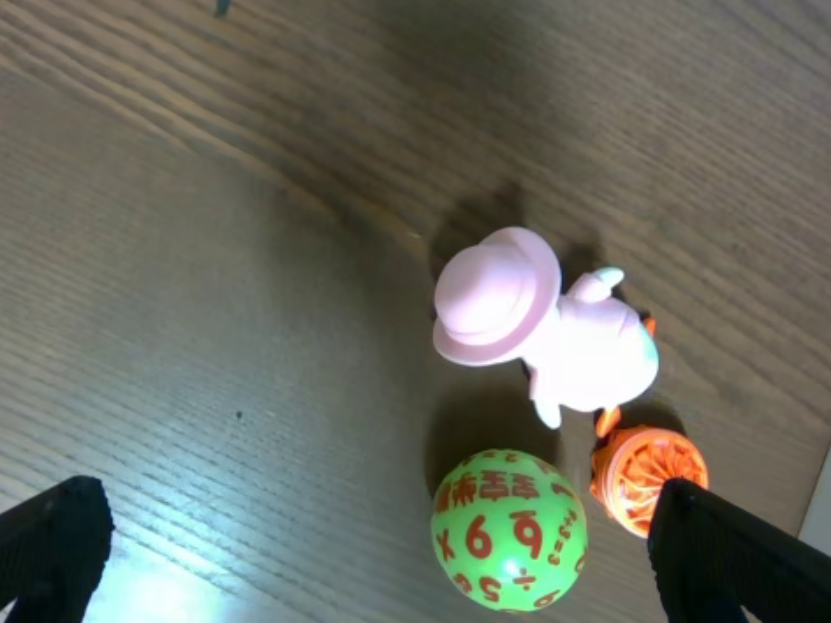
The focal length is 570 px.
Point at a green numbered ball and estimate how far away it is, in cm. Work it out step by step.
Position in the image: (509, 514)
Edge pixels: (432, 530), (585, 530)
Span in pixels = 585 - 432 = 153 px
Actual span ≈ 6.1 cm
Depth = focal length · actual span / span in pixels = 570 · 6.1 / 153 = 22.7 cm
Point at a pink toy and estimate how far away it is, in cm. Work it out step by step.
Position in the image: (580, 338)
Edge pixels: (451, 260), (645, 388)
Span in pixels = √((645 - 451)² + (388 - 260)²) = 232 px
Actual span ≈ 10.5 cm
Depth = focal length · actual span / span in pixels = 570 · 10.5 / 232 = 25.8 cm
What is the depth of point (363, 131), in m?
0.280
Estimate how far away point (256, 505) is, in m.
0.267
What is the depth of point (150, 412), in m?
0.262
